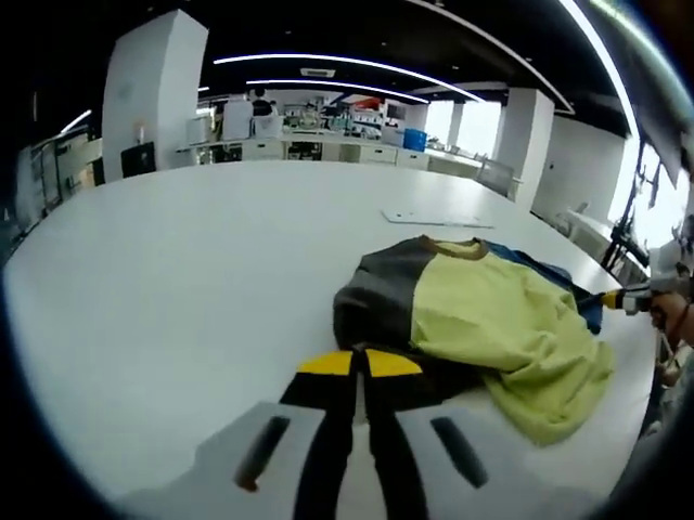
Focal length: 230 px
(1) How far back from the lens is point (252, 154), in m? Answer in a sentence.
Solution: Its depth is about 1.90 metres.
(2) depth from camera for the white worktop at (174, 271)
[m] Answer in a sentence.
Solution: I'd estimate 0.22 metres.
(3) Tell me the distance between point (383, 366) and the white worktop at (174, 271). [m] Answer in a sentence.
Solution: They're about 0.27 metres apart.
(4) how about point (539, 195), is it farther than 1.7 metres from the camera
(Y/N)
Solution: Y
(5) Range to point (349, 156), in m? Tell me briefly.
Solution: Around 2.52 metres.
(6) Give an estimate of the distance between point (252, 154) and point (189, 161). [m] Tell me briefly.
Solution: Close to 0.90 metres.
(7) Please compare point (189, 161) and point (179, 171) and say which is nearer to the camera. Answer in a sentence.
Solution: Point (179, 171) is closer.
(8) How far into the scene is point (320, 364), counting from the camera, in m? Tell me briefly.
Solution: Depth: 0.10 metres.
